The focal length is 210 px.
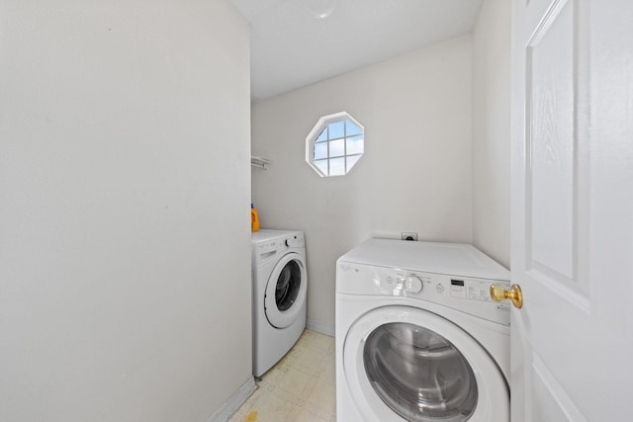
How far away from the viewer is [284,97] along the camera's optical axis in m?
2.15

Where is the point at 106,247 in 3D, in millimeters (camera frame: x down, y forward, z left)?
(128, 723, 737)

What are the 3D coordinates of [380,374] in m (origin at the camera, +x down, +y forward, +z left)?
(0.77, 0.97, -0.30)

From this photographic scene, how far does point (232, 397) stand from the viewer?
1.19 m

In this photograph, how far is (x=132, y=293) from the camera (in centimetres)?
79

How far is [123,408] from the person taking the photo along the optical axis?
2.49 ft

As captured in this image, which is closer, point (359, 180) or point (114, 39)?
point (114, 39)

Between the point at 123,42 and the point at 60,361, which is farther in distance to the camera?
the point at 123,42

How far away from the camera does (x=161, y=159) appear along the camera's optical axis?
0.88 metres

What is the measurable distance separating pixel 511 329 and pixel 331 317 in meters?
1.51

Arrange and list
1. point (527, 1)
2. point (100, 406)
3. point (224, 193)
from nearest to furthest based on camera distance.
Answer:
point (527, 1) < point (100, 406) < point (224, 193)

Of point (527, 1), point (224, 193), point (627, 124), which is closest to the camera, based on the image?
point (627, 124)

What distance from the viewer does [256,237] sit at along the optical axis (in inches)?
62.9

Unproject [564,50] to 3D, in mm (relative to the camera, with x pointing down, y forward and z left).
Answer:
(-316, 406, -489)

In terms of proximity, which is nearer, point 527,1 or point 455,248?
point 527,1

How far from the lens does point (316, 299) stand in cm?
198

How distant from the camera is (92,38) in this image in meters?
0.69

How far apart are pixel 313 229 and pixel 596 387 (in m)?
1.76

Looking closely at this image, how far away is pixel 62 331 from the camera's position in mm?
635

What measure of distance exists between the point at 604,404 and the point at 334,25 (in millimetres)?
1897

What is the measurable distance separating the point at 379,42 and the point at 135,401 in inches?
94.8

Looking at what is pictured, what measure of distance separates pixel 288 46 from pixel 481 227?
1.86 m

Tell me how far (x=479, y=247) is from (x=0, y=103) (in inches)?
81.3
